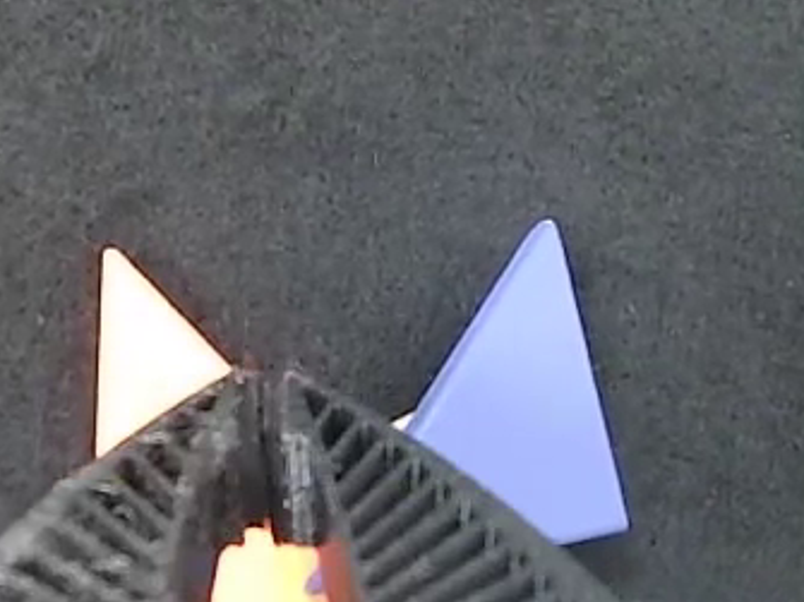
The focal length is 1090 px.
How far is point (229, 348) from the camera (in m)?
0.169
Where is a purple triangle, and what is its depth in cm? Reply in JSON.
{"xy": [512, 411], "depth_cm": 15.8}
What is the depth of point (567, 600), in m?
0.095
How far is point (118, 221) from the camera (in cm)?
17.1
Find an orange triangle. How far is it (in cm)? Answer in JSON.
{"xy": [159, 360], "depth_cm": 16.1}
